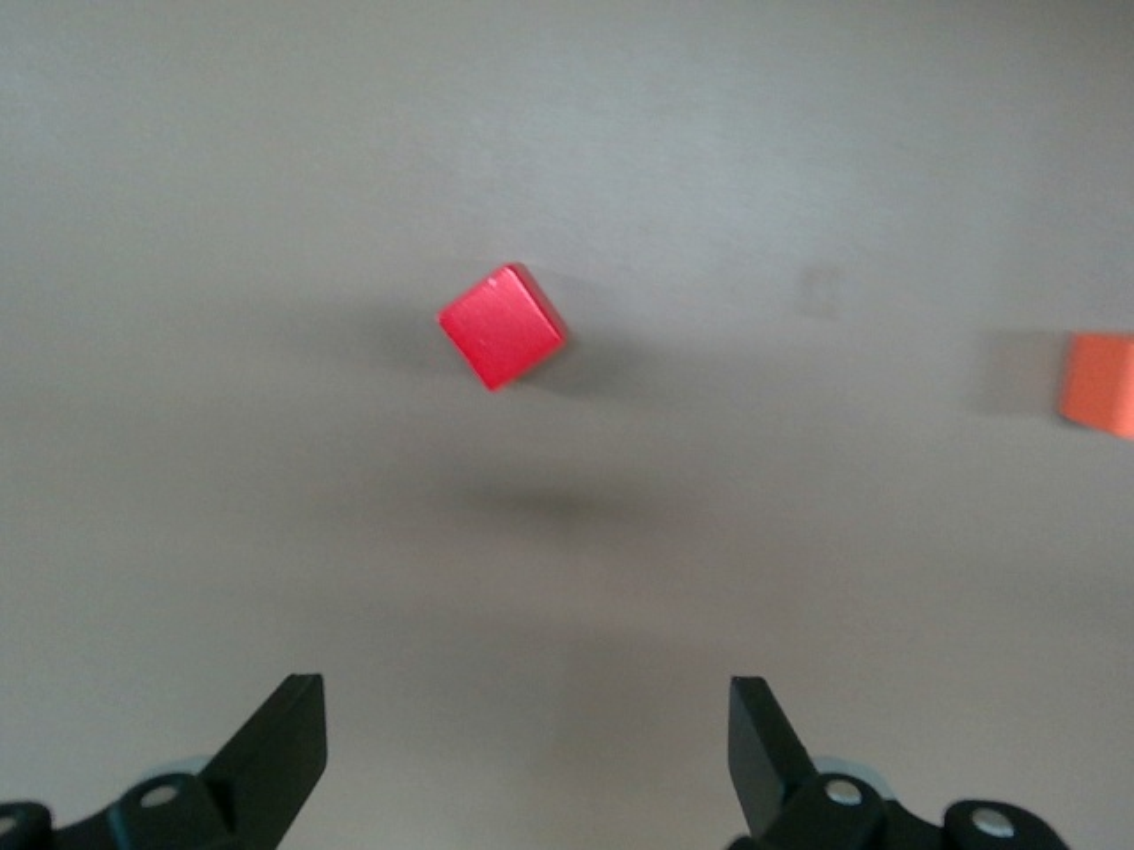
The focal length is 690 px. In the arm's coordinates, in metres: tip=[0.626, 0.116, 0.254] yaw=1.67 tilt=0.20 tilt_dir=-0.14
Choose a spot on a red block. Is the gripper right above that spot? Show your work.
Red block: at (505, 326)
Where the gripper would land: (574, 417)
Offset right in the image ≈ -0.033 m
Offset up in the image ≈ 0.062 m
Image right, in the arm's axes = (cos(yaw), sin(yaw)) = (cos(1.67), sin(1.67)) = (-0.099, 0.995)
Image up, in the arm's axes = (-sin(yaw), cos(yaw)) = (-0.995, -0.099)
Move = offset right * image right + offset up * image up = -0.033 * (-0.099, 0.995) + 0.062 * (-0.995, -0.099) = (-0.058, -0.039) m
New position = tip + move = (0.626, 0.116) + (-0.058, -0.039) = (0.568, 0.077) m
Distance to move = sqrt((-0.058)^2 + (-0.039)^2) = 0.070 m
Lined up (within 0.02 m)? 0.070 >= 0.02, so no
